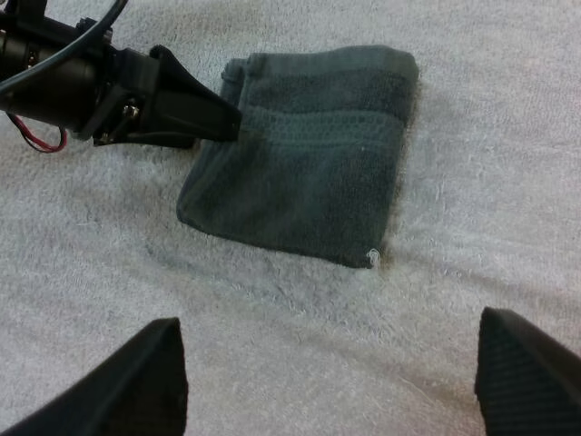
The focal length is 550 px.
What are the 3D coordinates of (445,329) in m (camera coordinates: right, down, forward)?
(0.090, 0.062, 0.337)

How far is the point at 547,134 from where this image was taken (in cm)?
35.4

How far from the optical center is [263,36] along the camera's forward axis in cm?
43.5

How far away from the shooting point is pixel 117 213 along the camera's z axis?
425 millimetres

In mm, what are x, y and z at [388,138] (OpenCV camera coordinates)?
(61, -59, 369)

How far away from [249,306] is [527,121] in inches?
8.65

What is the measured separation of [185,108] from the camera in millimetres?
344

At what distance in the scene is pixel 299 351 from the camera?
35.7 centimetres

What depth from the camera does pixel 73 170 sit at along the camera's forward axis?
447mm

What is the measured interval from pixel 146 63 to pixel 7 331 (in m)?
0.241

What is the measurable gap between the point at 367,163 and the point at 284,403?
6.42 inches

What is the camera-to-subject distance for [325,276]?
1.203 feet

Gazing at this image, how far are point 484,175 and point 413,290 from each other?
0.087 m

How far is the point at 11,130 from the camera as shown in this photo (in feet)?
1.561

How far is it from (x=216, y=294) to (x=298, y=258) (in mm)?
63

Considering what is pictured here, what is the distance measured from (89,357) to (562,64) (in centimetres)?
38.0

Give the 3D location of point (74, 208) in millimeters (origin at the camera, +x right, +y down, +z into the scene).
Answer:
(-174, -14, 437)

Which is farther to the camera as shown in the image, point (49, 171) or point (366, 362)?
point (49, 171)

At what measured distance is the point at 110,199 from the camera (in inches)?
16.92

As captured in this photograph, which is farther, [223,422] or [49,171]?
[49,171]
